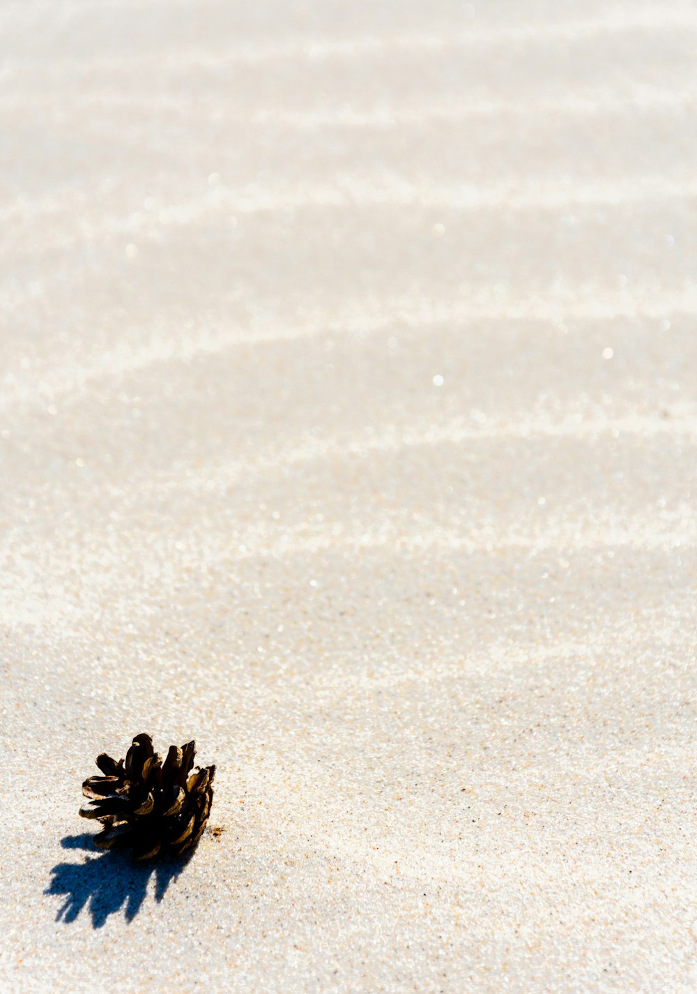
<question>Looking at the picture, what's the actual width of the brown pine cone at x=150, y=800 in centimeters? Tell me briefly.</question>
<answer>Something like 4.2 cm.</answer>
